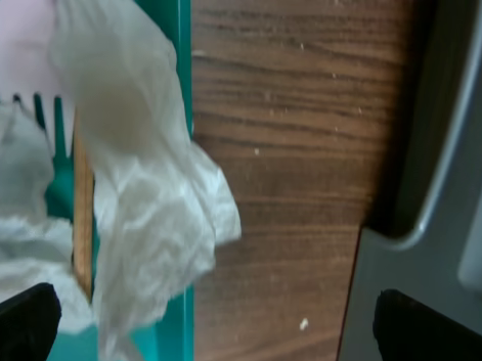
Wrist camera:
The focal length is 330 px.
displacement to the napkins near (146, 174), fingertip origin, gripper axes
(Unit: centimetres)
left by 2.2; up by 2.8; forward by 2.8

The wooden chopstick near (81, 216): nearer than 4cm to the end effector's fingertips? Return a boolean.
false

From the wrist camera, does the white fork near (20, 51) show up left or right of the gripper?
left

